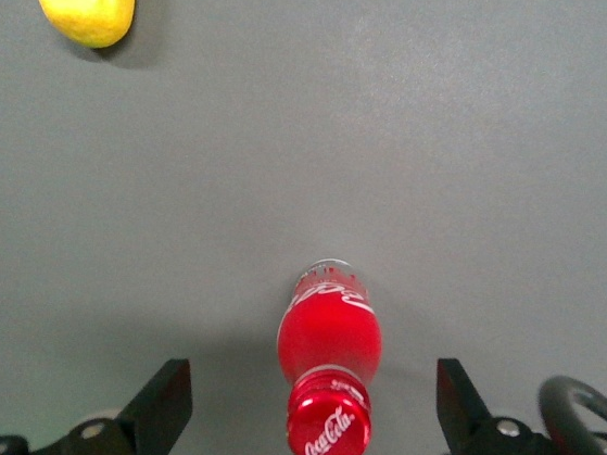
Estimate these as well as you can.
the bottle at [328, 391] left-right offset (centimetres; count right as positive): 0.8
